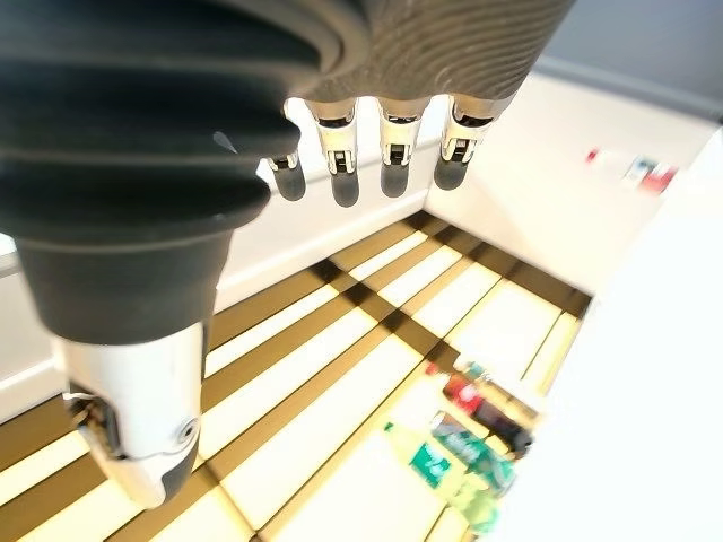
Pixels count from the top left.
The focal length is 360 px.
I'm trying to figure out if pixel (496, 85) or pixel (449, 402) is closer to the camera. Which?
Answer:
pixel (496, 85)
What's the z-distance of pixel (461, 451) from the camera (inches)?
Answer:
23.8
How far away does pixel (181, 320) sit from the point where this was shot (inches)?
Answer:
2.3
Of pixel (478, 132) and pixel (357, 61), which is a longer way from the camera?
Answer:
pixel (478, 132)
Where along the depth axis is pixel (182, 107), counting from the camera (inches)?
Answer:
1.7
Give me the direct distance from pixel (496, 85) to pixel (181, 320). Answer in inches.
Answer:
3.2
